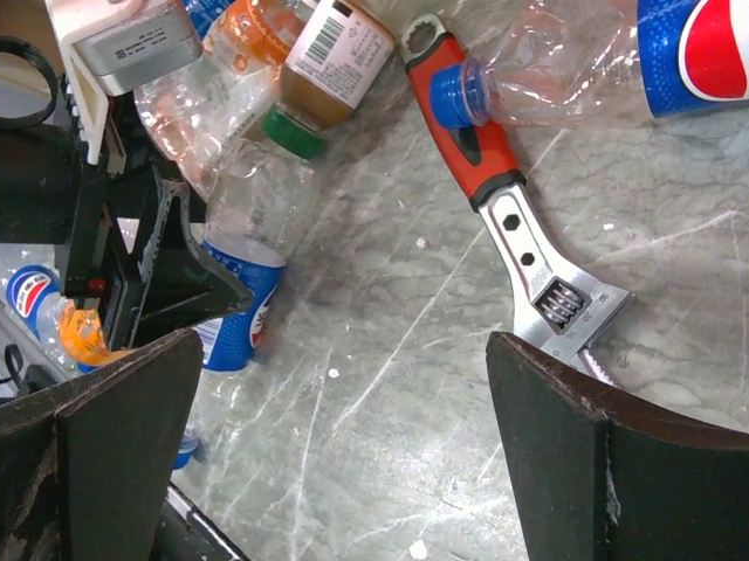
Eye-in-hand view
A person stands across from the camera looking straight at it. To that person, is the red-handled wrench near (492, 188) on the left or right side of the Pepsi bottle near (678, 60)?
Right.

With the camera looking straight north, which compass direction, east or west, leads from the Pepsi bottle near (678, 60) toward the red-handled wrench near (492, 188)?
West.

